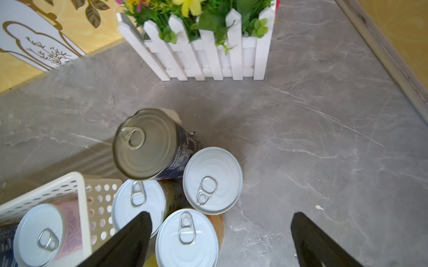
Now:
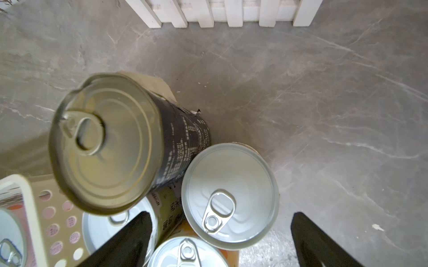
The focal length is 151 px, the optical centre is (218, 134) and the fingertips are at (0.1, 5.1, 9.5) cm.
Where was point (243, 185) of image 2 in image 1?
[221, 172]
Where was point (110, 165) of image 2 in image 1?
[146, 154]
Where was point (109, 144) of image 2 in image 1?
[146, 143]
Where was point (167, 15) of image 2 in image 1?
[174, 74]
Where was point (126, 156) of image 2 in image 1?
[155, 149]
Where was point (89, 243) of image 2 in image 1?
[115, 225]
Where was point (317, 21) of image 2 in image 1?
[267, 77]
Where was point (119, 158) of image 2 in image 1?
[151, 150]
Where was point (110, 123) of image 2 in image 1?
[148, 132]
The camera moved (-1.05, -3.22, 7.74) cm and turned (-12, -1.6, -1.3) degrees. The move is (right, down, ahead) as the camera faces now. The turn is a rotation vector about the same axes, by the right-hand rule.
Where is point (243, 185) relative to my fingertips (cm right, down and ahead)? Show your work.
Same point in image 1: (221, 172)
Lens distortion: small
Without the rotation = (221, 172) rotated by (12, 1.6, 1.3) degrees = (225, 140)
Parallax in y = 140 − 185 = -45 px
Pixels from centre = 140 − 134 = 6 px
Depth = (focal length × move down − pixels from centre × move ahead) / parallax = (151 × (-3.22) − 6 × 7.74) / (-45) = (-486.22 − 46.44) / (-45) = -532.66 / (-45) = 11.8 cm
Right of the camera ≈ 1.9 cm
Down from the camera ≈ 3.7 cm
Offset = (right, down, depth) − fingertips = (1.9, 3.7, 11.8) − (0.1, 5.1, 9.5) = (1.8, -1.4, 2.3) cm
Is that point where the fingertips would close? no
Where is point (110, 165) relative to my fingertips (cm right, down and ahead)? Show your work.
Same point in image 1: (146, 154)
Lens distortion: small
Without the rotation = (146, 154) rotated by (12, 1.6, 1.3) degrees = (151, 121)
Parallax in y = 121 − 165 = -44 px
Pixels from centre = 121 − 134 = -13 px
Depth = (focal length × move down − pixels from centre × move ahead) / parallax = (151 × (-3.22) − (-13) × 7.74) / (-44) = (-486.22 − (-100.62)) / (-44) = -385.6 / (-44) = 8.8 cm
Right of the camera = (x − centre x) × depth / focal length = (110 − 218) × 8.8 / 151 = -6.3 cm
Down from the camera = (y − centre y) × depth / focal length = (165 − 134) × 8.8 / 151 = 1.8 cm
Offset = (right, down, depth) − fingertips = (-6.3, 1.8, 8.8) − (0.1, 5.1, 9.5) = (-6.4, -3.3, -0.7) cm
Is that point where the fingertips would close? no
